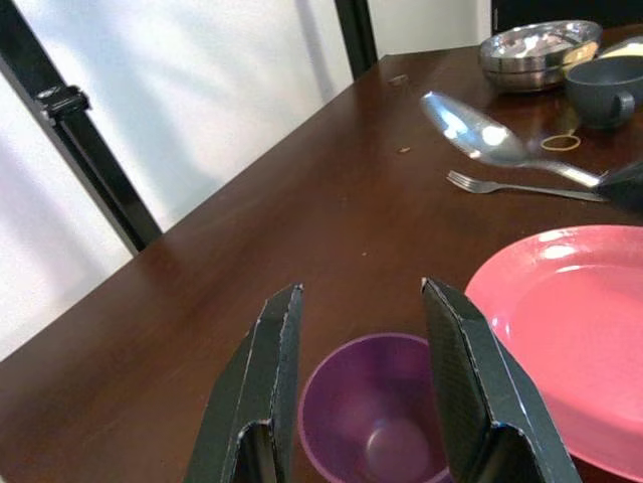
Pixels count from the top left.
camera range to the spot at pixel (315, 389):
10 in
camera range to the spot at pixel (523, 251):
14 in
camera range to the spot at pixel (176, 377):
15 in
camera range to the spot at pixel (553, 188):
17 in
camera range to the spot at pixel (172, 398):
14 in
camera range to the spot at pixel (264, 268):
18 in
